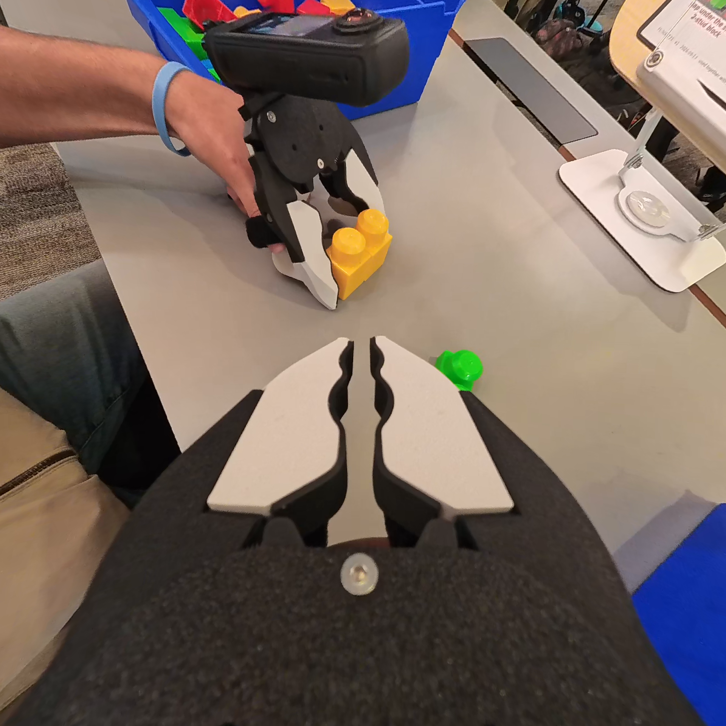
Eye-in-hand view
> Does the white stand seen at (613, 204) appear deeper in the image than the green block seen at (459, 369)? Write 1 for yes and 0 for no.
1
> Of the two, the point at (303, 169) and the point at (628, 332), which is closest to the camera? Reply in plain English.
Between the point at (303, 169) and the point at (628, 332), the lens is nearest to the point at (303, 169).
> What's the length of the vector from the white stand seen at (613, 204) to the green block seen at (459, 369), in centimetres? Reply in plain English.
distance from the white stand seen at (613, 204) to the green block seen at (459, 369) is roughly 38.7 cm
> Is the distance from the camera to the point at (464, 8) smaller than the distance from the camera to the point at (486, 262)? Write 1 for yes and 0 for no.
0
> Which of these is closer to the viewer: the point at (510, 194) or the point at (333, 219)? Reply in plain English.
Of the point at (333, 219) and the point at (510, 194), the one nearer the lens is the point at (333, 219).
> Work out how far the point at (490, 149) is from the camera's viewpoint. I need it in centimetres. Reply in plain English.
Judging by eye, the point at (490, 149) is 41.6 cm from the camera.
